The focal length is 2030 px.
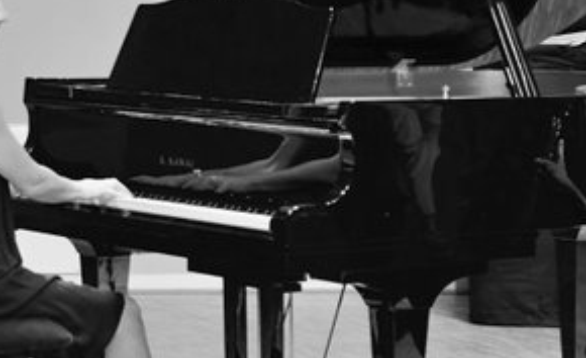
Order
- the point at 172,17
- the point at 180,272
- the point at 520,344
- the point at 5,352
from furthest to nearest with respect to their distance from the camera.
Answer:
1. the point at 180,272
2. the point at 520,344
3. the point at 172,17
4. the point at 5,352

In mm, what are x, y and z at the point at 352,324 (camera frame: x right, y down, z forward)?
(219, 536, 7481)

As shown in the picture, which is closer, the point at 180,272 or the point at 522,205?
the point at 522,205

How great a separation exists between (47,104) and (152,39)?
34 centimetres

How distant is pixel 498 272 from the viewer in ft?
24.0

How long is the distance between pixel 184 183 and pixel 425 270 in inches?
25.6

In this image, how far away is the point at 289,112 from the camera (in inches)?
165

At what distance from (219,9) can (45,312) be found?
88 centimetres

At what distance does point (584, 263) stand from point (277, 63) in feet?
4.47

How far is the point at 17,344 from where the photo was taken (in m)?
3.99

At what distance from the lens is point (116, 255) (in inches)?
191

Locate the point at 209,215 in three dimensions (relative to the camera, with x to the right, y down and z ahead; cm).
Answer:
(-17, 7, 418)

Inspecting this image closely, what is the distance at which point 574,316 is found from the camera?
5377mm

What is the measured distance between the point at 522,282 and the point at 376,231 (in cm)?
329

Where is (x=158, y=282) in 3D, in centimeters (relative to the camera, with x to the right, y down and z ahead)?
(-55, 42, 835)

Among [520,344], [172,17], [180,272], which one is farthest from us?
[180,272]

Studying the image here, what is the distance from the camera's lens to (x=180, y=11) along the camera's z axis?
473 centimetres

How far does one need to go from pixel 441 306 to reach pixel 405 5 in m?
2.92

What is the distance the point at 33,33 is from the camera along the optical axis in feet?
27.1

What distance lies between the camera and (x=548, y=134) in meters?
4.31

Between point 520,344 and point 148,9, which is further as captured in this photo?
point 520,344

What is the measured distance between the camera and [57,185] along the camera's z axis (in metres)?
4.16
